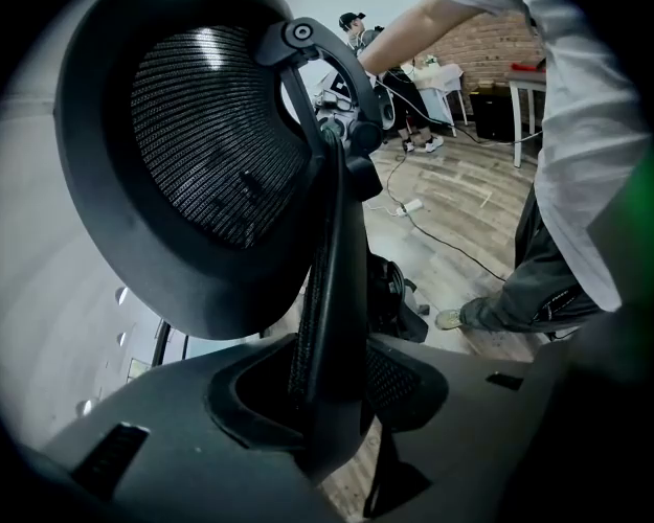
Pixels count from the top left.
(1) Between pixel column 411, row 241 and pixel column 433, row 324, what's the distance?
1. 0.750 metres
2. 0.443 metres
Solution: 1.
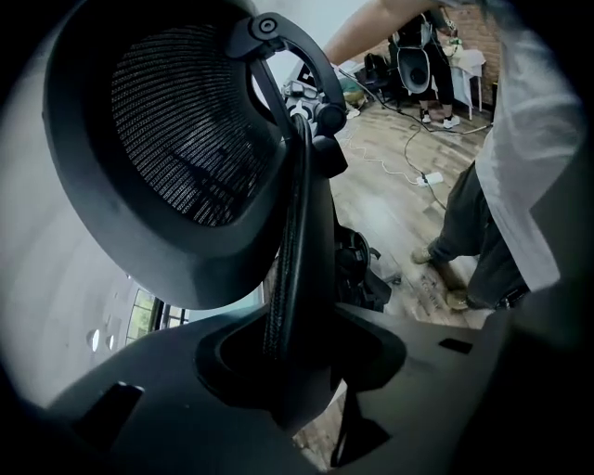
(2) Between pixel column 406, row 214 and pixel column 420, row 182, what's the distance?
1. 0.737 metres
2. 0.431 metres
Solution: 2.
